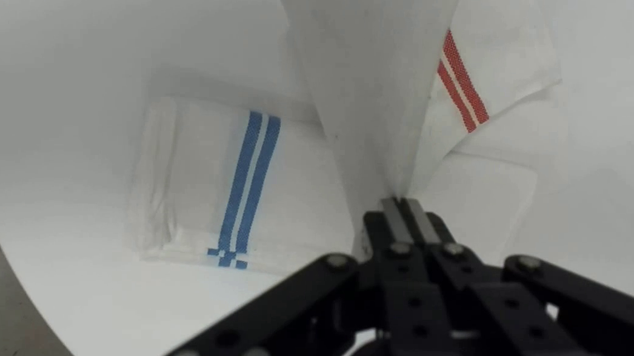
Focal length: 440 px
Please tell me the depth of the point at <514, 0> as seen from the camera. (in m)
0.351
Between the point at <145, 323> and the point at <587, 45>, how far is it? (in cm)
45.8
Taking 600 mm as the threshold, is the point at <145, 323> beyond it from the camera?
nope
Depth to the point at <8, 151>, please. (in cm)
33.8
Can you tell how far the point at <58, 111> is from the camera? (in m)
0.333
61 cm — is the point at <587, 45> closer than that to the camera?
yep
